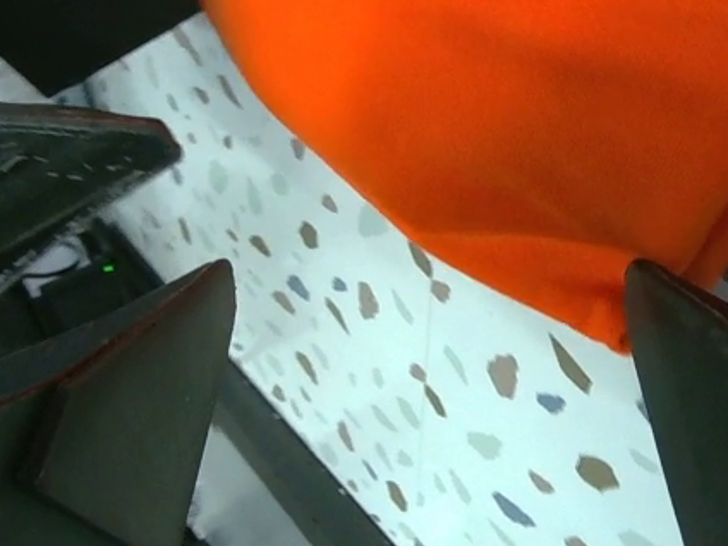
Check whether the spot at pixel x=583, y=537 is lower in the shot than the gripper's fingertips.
yes
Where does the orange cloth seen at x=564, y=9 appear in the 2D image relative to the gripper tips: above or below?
above
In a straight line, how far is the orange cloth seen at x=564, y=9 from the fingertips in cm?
6.3
